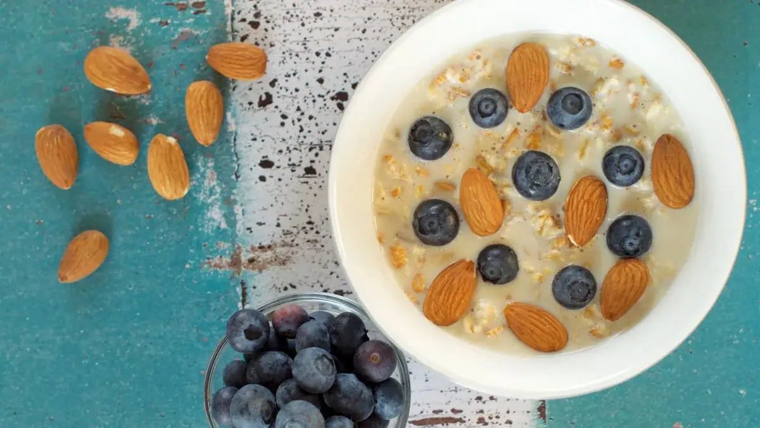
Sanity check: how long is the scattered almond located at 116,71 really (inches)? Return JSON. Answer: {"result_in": 1.0}
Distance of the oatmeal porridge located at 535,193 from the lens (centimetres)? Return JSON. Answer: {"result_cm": 26.7}
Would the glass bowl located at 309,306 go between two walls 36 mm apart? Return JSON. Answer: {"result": false}
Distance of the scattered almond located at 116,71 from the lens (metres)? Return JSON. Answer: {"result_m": 0.294}
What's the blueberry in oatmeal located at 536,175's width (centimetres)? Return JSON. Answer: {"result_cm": 1.6}
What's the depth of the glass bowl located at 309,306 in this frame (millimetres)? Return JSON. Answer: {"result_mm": 287}
